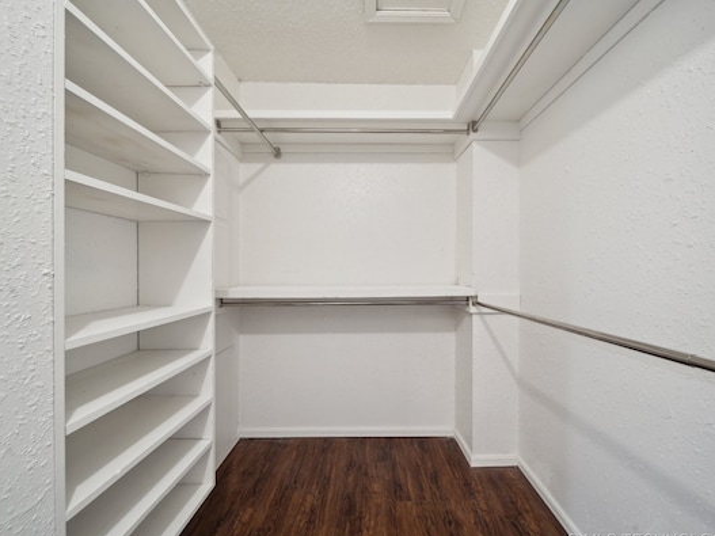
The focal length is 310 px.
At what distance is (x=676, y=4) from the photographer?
761 mm

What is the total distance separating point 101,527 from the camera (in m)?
0.85

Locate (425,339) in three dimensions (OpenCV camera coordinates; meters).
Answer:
(0.46, 0.47, 1.99)

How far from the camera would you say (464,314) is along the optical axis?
1.80 m

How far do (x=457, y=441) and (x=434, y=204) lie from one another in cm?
151

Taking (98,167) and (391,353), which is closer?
(98,167)

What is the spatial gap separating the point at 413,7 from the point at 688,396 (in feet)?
5.57

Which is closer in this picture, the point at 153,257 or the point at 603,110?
the point at 603,110

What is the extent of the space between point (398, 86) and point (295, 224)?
1089 mm

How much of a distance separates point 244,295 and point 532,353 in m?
1.53

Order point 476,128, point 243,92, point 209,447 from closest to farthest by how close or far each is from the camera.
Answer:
1. point 209,447
2. point 476,128
3. point 243,92

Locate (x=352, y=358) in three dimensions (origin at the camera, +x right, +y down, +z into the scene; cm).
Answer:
(-2, 59, 202)

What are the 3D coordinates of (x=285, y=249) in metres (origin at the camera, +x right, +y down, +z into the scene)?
(-0.46, -0.13, 2.09)

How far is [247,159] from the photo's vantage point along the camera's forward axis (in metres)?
2.06

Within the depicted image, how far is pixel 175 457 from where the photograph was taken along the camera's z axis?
114 cm

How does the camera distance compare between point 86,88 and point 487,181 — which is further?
point 487,181

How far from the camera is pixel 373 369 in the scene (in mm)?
2014

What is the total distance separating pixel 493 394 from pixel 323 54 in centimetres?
205

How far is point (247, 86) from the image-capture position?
6.43 feet

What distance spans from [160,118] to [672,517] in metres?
2.00

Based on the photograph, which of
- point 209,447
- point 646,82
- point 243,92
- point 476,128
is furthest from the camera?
point 243,92

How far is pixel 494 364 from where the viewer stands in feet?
5.41

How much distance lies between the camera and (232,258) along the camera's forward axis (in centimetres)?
198
